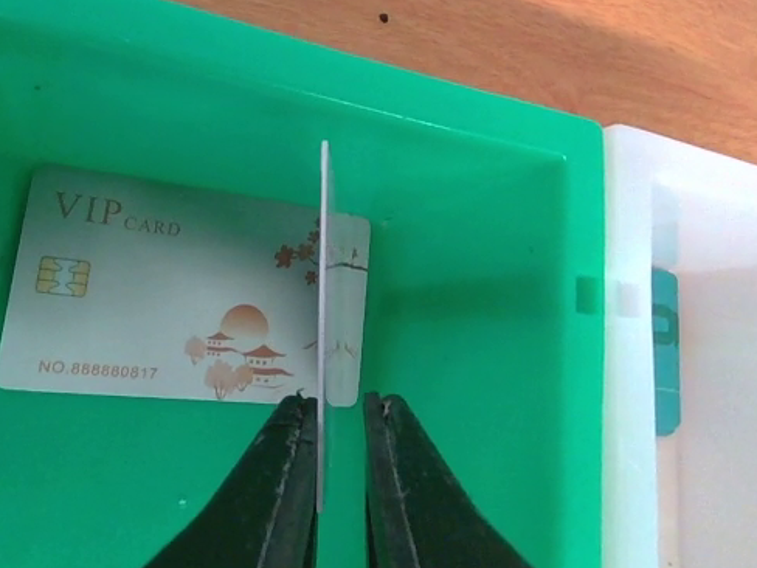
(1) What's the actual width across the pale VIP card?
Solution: roughly 5.3 cm
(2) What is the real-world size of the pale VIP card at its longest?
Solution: roughly 9.0 cm
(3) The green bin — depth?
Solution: roughly 13.7 cm
